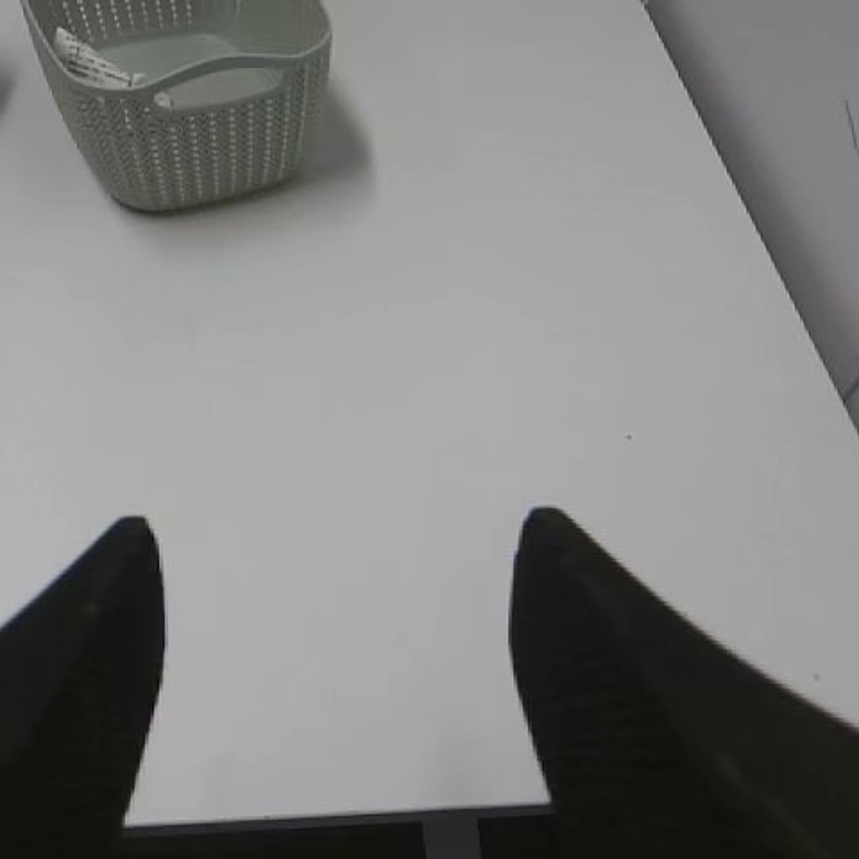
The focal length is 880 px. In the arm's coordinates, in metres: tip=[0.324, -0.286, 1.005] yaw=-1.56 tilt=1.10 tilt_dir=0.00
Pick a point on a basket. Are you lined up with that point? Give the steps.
Basket: pixel (215, 126)
Where the gripper would land if lowered vertically: below the picture
Offset right in the picture: about -0.056 m
Offset up in the picture: about 0.334 m
Picture right, in the arm's axes = (cos(yaw), sin(yaw)) = (cos(-1.56), sin(-1.56)) = (0.011, -1.000)
Picture up, in the arm's axes = (-sin(yaw), cos(yaw)) = (1.000, 0.011)
Move = offset right * picture right + offset up * picture up = -0.056 * (0.011, -1.000) + 0.334 * (1.000, 0.011) = (0.333, 0.060) m
Goal = tip + move = (0.324, -0.286) + (0.333, 0.060) = (0.657, -0.226) m
Distance to move = sqrt(0.333^2 + 0.060^2) = 0.338 m
Lined up (within 0.02 m)? 0.338 >= 0.02, so no
